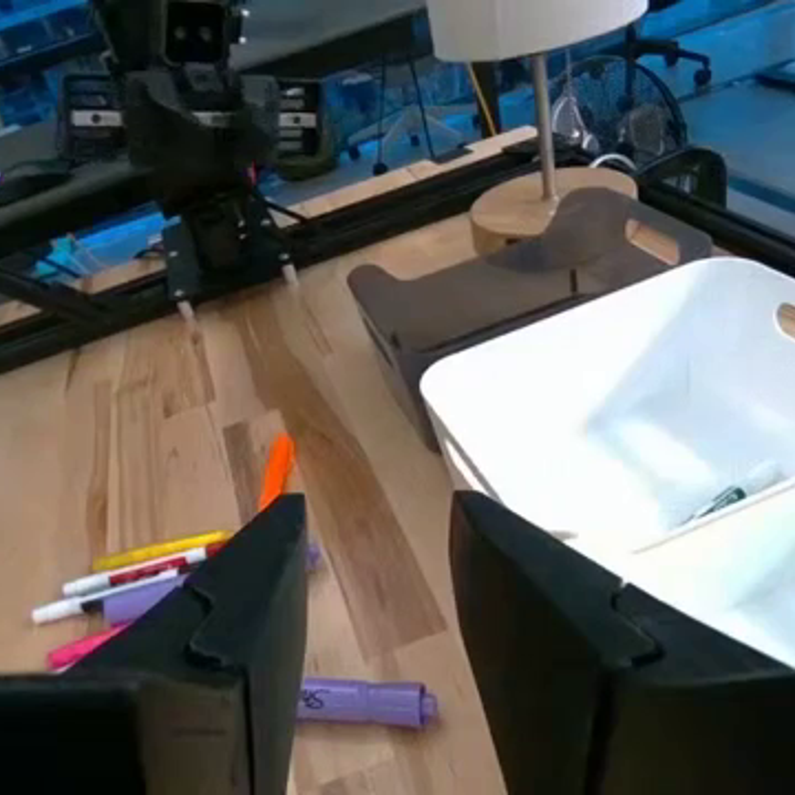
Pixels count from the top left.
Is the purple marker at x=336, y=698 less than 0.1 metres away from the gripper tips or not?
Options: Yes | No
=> No
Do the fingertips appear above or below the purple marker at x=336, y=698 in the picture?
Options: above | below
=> above
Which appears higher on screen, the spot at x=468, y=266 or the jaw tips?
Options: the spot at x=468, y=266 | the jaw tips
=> the spot at x=468, y=266
